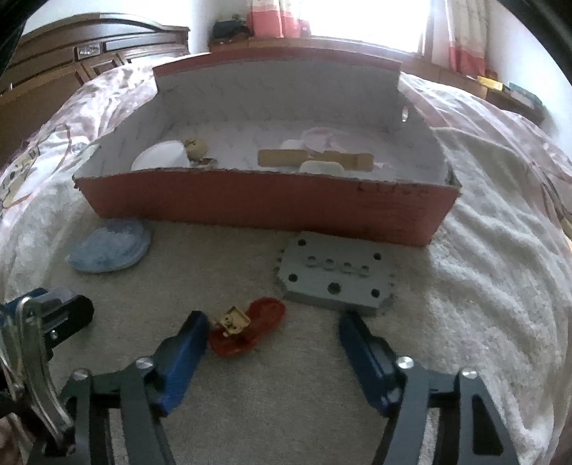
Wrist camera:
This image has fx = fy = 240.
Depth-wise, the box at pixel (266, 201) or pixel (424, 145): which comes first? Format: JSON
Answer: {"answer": "box at pixel (266, 201)"}
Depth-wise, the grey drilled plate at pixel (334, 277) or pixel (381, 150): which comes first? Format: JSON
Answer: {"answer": "grey drilled plate at pixel (334, 277)"}
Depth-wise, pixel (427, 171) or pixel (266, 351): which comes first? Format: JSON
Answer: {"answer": "pixel (266, 351)"}
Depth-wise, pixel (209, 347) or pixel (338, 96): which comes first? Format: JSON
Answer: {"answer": "pixel (209, 347)"}
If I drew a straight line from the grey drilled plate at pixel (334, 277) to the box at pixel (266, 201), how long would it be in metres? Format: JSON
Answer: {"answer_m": 0.055}
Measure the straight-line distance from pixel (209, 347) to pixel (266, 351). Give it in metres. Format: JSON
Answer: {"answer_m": 0.029}
